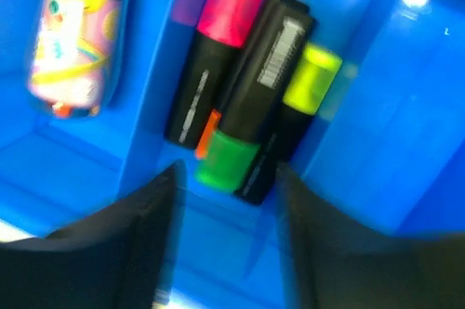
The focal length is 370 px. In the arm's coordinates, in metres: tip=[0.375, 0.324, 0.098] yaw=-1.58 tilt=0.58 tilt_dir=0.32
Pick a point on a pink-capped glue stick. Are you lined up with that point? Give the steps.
Pink-capped glue stick: at (83, 21)
Going straight down, the gripper lands at: (252, 130)
Offset right in the picture ~ -0.085 m
Offset up in the picture ~ 0.055 m
Picture right, in the arm's axes = (cos(yaw), sin(yaw)) = (cos(-1.58), sin(-1.58)) = (-0.009, -1.000)
Picture up, in the arm's axes = (-sin(yaw), cos(yaw)) = (1.000, -0.009)
Move = offset right * picture right + offset up * picture up = -0.085 * (-0.009, -1.000) + 0.055 * (1.000, -0.009) = (0.056, 0.085) m
Goal = tip + move = (0.375, 0.324) + (0.056, 0.085) = (0.431, 0.409) m
Length of the move = sqrt(0.056**2 + 0.085**2) = 0.102 m
Lined up (within 0.02 m)? 0.102 >= 0.02, so no
